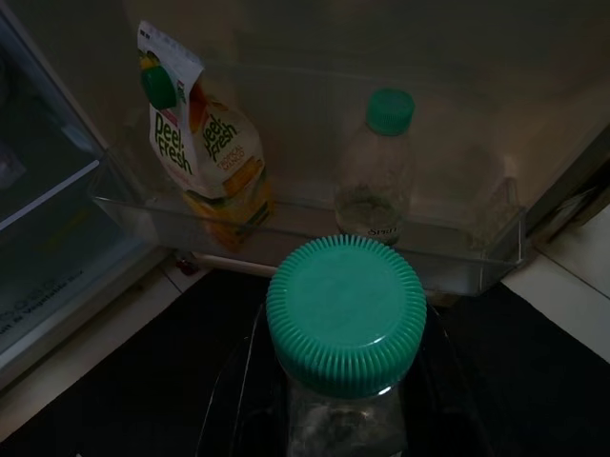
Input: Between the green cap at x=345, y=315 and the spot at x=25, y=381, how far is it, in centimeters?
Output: 44.5 cm
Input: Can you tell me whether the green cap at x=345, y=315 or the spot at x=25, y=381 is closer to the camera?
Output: The green cap at x=345, y=315
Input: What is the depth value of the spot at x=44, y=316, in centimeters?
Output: 37.4 cm
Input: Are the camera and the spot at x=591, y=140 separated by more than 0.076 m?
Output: Yep
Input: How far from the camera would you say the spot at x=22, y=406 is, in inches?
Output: 14.9 in
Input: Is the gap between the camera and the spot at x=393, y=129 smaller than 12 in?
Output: Yep
